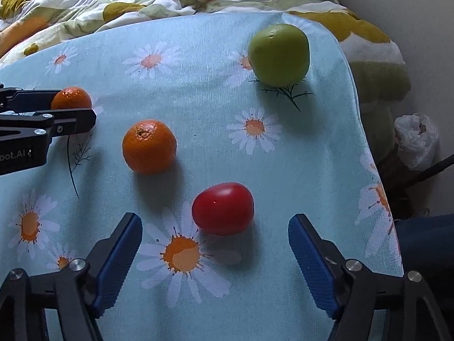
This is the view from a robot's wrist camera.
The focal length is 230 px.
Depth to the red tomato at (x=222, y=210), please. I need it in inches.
4.8 in
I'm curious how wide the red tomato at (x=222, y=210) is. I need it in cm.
3.5 cm
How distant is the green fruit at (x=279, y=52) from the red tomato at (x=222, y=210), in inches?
4.6 in
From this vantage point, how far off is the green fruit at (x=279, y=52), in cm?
15.2 cm
